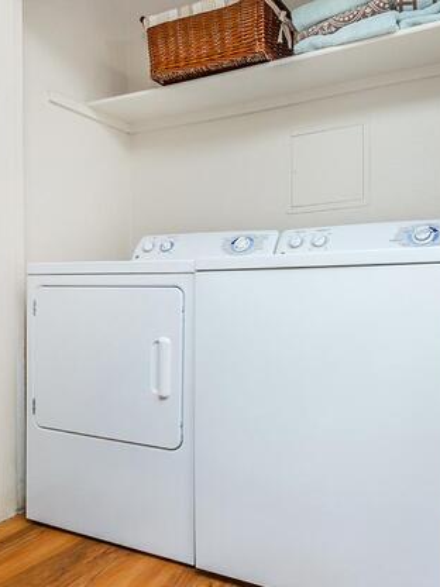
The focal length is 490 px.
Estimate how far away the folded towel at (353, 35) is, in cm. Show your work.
Edges: (294, 48), (398, 20)
Actual span ≈ 35.9 cm
Span in the image = √((398 − 294)² + (48 − 20)²) = 108 px
Distance from the camera = focal length × actual span ÷ span in the image = 490 × 35.9 ÷ 108 = 162.9 cm
